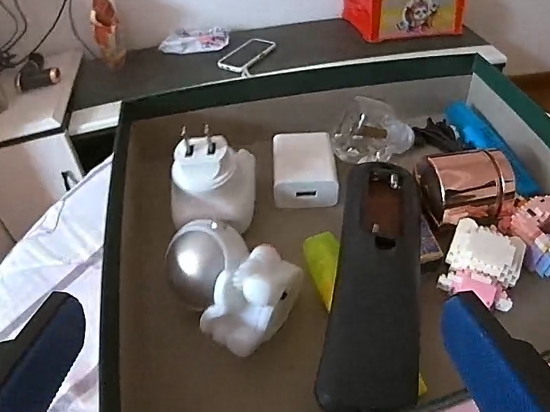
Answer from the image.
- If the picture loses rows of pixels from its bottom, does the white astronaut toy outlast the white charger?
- no
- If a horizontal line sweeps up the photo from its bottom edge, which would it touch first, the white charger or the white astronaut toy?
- the white astronaut toy
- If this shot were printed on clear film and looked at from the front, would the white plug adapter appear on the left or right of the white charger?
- left
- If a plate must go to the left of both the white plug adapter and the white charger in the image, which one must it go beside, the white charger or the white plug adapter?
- the white plug adapter
